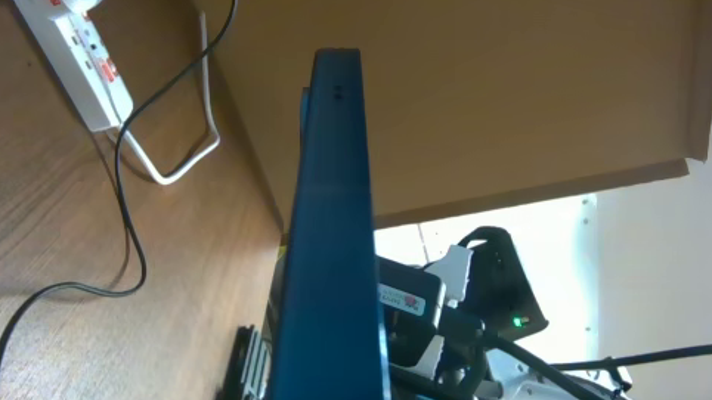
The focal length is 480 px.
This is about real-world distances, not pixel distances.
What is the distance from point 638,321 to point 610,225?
84.5 centimetres

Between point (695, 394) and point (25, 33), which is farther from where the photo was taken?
point (695, 394)

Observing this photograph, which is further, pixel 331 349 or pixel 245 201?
pixel 245 201

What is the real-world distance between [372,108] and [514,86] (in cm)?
23.8

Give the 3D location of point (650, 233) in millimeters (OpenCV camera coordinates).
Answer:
(1758, 204, 2879)

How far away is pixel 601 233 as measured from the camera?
2.905 m

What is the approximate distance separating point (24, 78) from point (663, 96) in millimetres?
883

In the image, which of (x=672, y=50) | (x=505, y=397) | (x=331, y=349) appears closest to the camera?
(x=331, y=349)

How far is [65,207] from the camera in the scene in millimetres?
396

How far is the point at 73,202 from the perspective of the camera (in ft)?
1.330

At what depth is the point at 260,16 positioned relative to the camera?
30.46 inches

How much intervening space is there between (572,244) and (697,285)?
0.872m

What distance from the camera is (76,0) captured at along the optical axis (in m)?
0.387

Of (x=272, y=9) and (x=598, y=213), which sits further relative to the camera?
(x=598, y=213)

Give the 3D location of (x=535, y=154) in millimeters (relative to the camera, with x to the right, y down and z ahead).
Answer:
(320, -81, 866)

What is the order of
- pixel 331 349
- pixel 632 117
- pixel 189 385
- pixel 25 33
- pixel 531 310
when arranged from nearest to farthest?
pixel 331 349 < pixel 531 310 < pixel 25 33 < pixel 189 385 < pixel 632 117

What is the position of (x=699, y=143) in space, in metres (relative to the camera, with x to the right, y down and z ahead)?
(0.586, -0.095, 0.827)

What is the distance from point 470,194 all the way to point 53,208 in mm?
710

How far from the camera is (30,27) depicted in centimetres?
40.1

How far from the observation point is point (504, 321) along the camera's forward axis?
27.8 cm

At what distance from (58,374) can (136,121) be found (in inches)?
11.31

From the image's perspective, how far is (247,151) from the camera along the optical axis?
2.851 feet

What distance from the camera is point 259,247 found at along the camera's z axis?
2.695 feet
